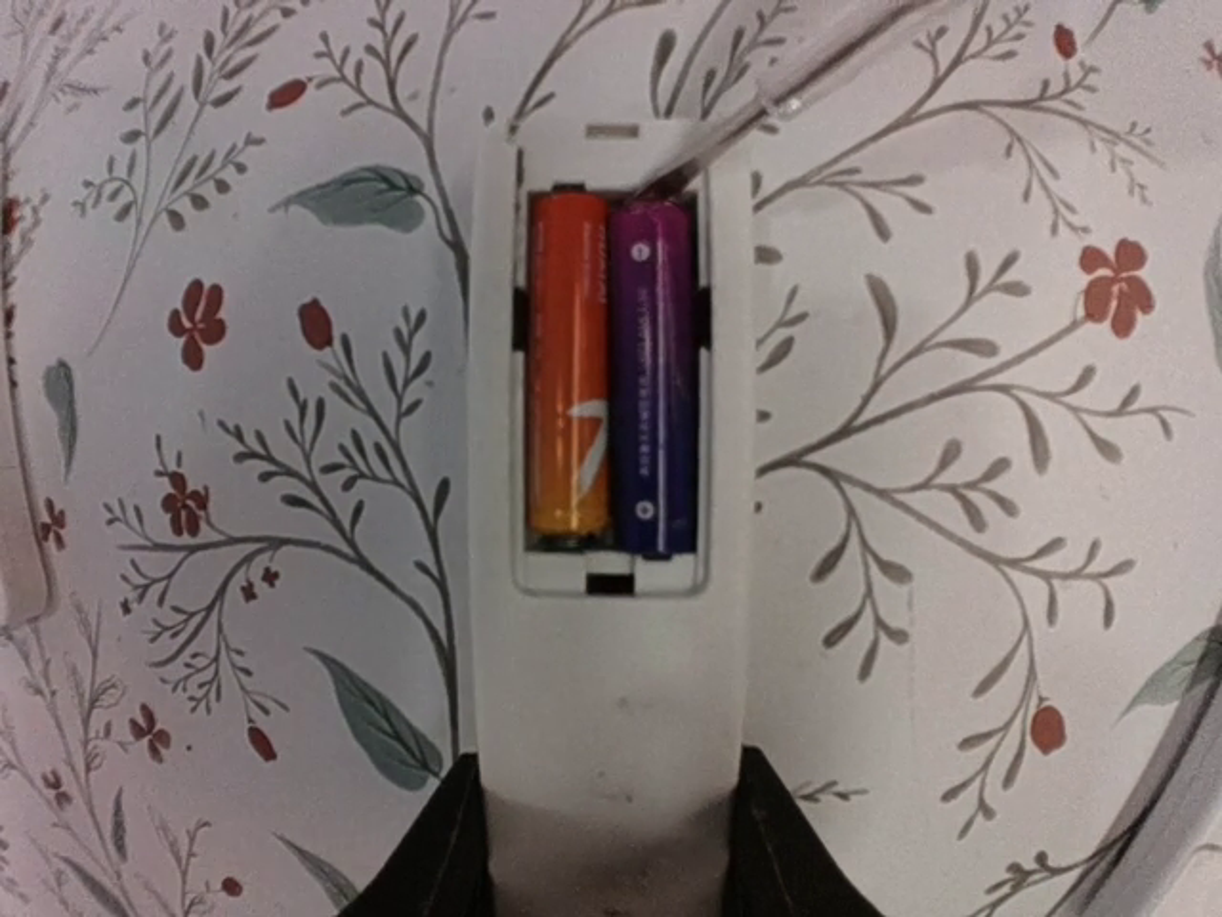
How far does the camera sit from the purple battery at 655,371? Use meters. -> roughly 0.076 m
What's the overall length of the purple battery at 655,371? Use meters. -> roughly 0.043 m
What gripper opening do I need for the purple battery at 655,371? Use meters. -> roughly 0.010 m
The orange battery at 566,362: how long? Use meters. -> roughly 0.043 m
